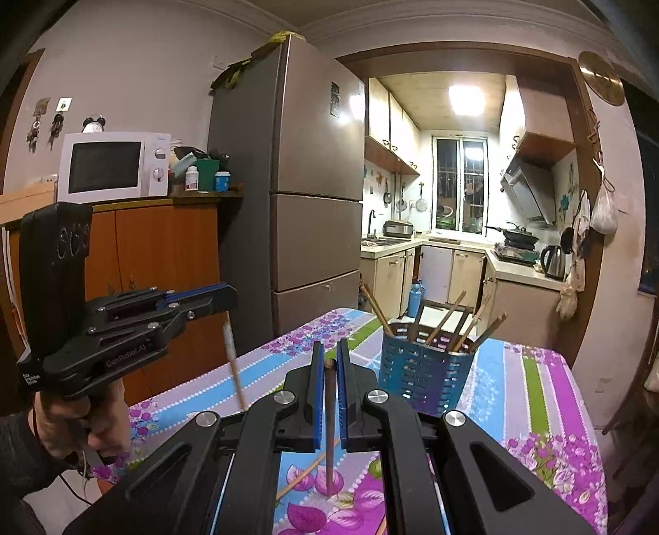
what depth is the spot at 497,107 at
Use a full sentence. From where the picture was taken, the spot at 497,107 is about 166.5 cm away.
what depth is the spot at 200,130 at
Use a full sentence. From where the picture was taken, the spot at 200,130 is about 102.6 cm away.
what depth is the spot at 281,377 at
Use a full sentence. From where the picture was taken, the spot at 281,377 is about 47.2 cm away.
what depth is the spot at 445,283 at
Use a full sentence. From where the picture was taken, the spot at 445,283 is about 276.3 cm away.
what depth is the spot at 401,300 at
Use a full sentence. From where the picture was taken, the spot at 401,300 is about 238.3 cm away.
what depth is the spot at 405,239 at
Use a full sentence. From where the picture was taken, the spot at 405,239 is about 280.1 cm away.
